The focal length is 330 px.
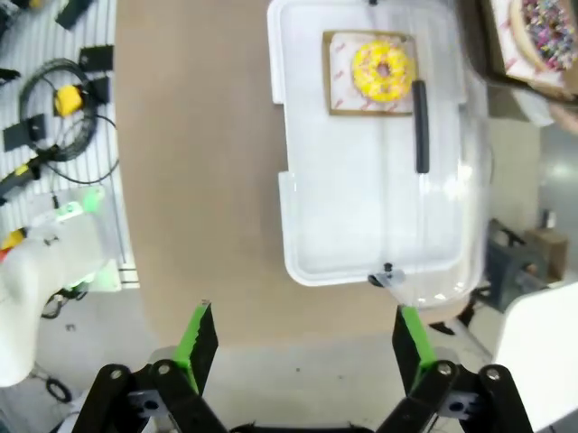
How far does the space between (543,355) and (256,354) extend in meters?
1.303

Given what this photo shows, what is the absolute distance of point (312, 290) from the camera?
533 millimetres

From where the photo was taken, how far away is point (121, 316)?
1.539 meters

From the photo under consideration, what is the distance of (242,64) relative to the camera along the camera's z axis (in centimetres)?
44.7

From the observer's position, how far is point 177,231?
1.641 ft

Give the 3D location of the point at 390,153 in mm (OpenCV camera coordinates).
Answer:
(155, -108, 481)

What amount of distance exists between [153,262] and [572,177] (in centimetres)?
219.7

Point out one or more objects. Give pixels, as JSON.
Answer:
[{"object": "sprinkled donut", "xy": [544, 27]}]

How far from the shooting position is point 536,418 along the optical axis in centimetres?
72.6

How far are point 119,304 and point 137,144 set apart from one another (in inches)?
53.48

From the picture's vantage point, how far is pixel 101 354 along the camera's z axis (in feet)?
5.182

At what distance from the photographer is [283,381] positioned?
1.624 m

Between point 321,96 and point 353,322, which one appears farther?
point 353,322

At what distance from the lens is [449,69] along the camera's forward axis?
450 millimetres

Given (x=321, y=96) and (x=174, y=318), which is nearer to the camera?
(x=321, y=96)

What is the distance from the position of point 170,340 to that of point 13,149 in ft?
1.957

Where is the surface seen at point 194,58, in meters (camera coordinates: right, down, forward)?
(-0.144, -0.251, 0.440)

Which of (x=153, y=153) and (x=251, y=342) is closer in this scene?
(x=153, y=153)
